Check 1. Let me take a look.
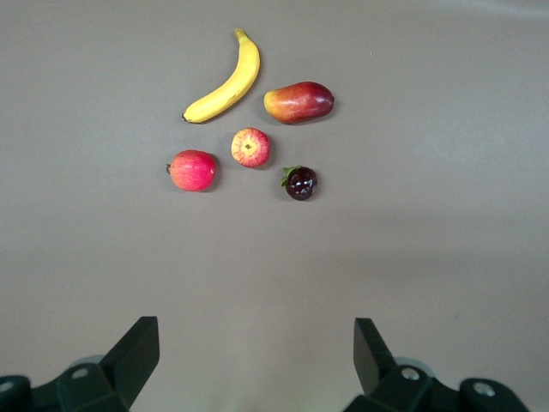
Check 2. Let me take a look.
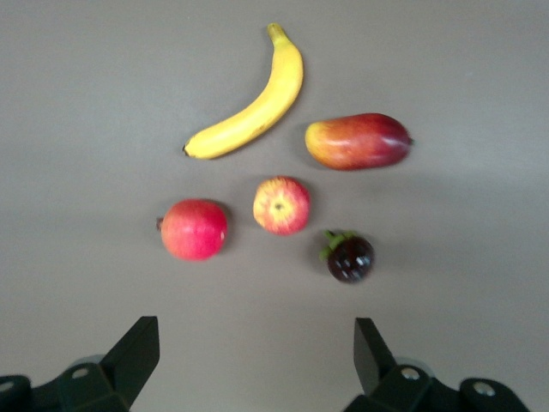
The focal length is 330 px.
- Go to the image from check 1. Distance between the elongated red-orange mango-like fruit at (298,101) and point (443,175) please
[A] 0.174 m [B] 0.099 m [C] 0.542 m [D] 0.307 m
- [D] 0.307 m
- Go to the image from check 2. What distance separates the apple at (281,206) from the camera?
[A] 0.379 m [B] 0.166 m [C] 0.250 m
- [A] 0.379 m
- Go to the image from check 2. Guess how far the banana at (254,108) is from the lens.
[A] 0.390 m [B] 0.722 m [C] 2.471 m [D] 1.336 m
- [A] 0.390 m
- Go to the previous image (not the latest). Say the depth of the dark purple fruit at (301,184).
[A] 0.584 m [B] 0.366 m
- [A] 0.584 m
